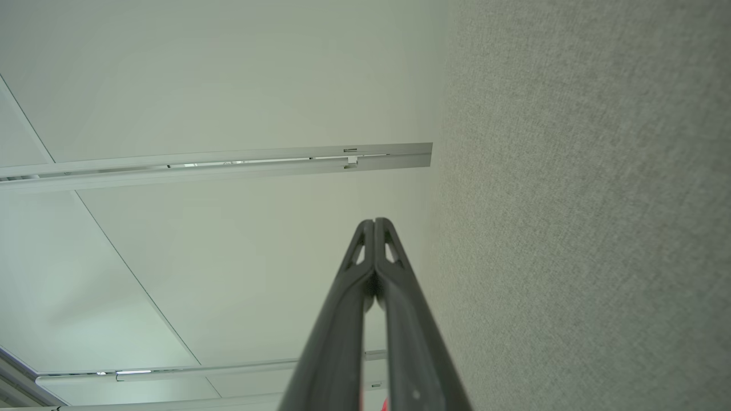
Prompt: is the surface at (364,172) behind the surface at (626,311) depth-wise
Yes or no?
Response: yes

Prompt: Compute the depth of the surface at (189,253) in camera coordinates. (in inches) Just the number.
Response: 34.9

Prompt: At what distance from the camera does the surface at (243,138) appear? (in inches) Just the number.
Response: 27.6

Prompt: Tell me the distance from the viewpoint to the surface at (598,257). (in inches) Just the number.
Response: 5.6

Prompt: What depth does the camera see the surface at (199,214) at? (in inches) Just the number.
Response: 32.0

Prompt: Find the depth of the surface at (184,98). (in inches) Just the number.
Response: 25.0

